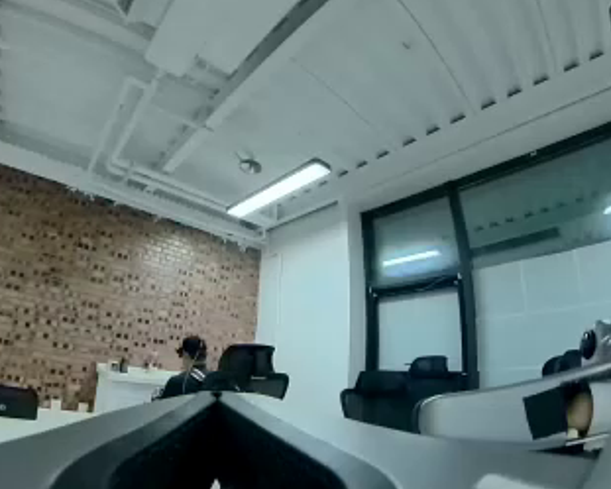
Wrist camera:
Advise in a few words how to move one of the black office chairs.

Grip the backrest and push gently.

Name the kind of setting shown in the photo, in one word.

Office

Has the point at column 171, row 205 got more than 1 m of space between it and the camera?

Yes.

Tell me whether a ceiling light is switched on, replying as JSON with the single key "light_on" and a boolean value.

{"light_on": true}

